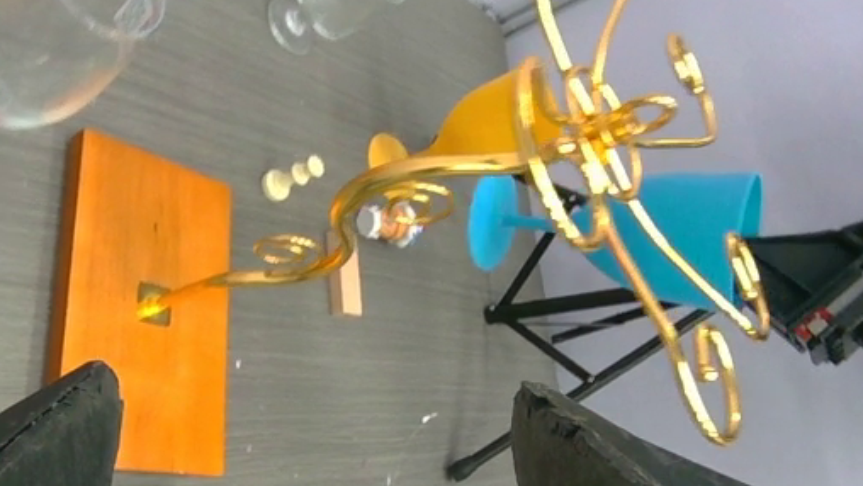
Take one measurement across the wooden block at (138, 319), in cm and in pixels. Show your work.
Real size ≈ 20.8 cm
Edges: (134, 469), (143, 152)
Size in the image = √((143 − 134)² + (469 − 152)²) = 317 px
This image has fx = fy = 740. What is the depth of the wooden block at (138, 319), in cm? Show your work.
Distance from the camera = focal length × real size / size in the image = 740 × 20.8 / 317 = 48.6 cm
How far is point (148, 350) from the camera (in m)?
0.464
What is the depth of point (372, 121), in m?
0.740
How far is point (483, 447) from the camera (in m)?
0.699
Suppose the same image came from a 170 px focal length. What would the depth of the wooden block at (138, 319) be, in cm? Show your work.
Distance from the camera = focal length × real size / size in the image = 170 × 20.8 / 317 = 11.2 cm
